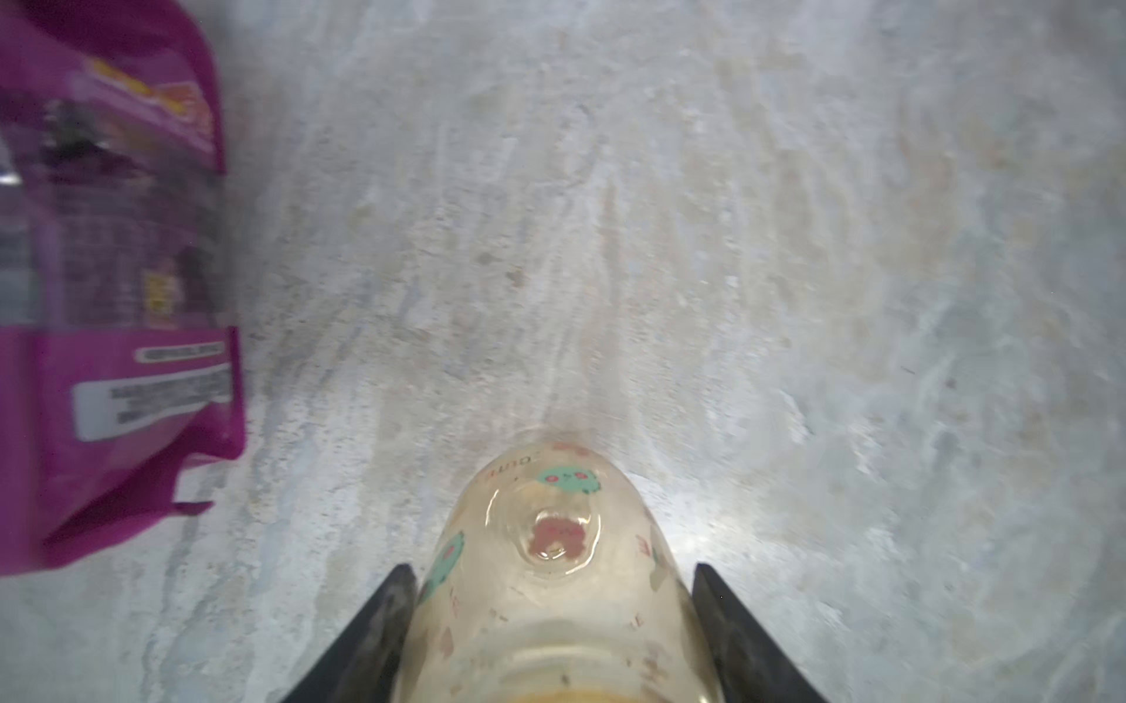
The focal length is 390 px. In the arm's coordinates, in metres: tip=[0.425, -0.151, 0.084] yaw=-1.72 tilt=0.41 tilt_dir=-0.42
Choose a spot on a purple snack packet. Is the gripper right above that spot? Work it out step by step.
Purple snack packet: pixel (119, 333)
Going straight down, the gripper lands at: (535, 473)
Gap right in the image ≈ -0.102 m
Gap up in the image ≈ 0.055 m
Image right, in the arm's axes = (cos(yaw), sin(yaw)) = (cos(-1.72), sin(-1.72)) = (-0.149, -0.989)
Image up, in the arm's axes = (-sin(yaw), cos(yaw)) = (0.989, -0.149)
Move = gap right · image right + gap up · image up = -0.102 · (-0.149, -0.989) + 0.055 · (0.989, -0.149) = (0.070, 0.093) m
New position = tip + move = (0.425, -0.151) + (0.070, 0.093) = (0.495, -0.058) m
Length of the move = √(0.070² + 0.093²) = 0.116 m
Lined up (within 0.02 m)? 0.116 ≥ 0.02, so no
